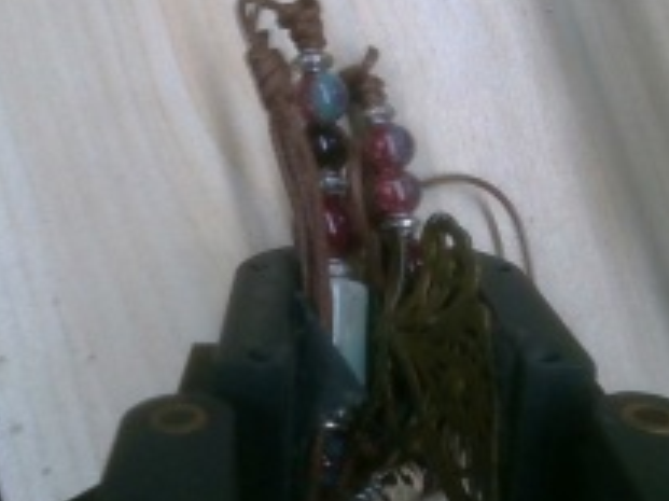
* **depth of pixel 331,33:** 11.2 centimeters.
* **Distance (pixel 515,399, pixel 331,33):** 6.6 centimeters.
* **pixel 515,399 distance to camera:** 7.4 centimeters.
* **distance from camera to pixel 340,4:** 11.3 centimeters.
* **estimated 3D distance, pixel 205,460 to pixel 185,134:** 6.2 centimeters.
* **depth to pixel 560,415:** 7.3 centimeters.
* **camera range to pixel 386,415:** 8.6 centimeters.
